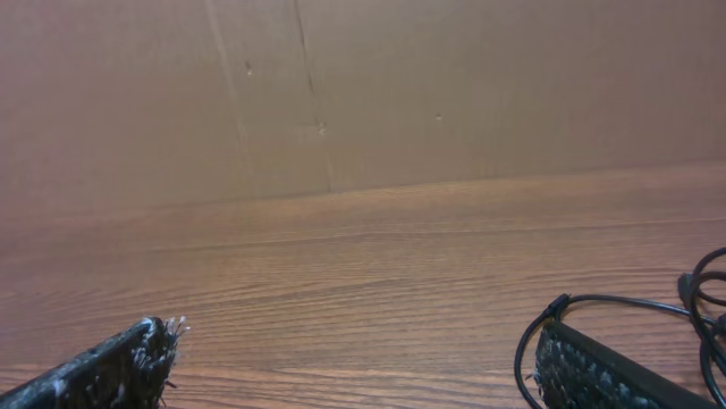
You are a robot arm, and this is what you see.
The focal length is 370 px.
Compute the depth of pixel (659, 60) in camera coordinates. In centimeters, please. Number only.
50.7
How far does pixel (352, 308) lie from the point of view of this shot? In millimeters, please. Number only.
377
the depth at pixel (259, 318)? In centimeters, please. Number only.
38.5
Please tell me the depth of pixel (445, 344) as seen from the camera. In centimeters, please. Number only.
31.7
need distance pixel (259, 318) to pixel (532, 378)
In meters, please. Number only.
0.260
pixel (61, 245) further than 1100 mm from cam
no
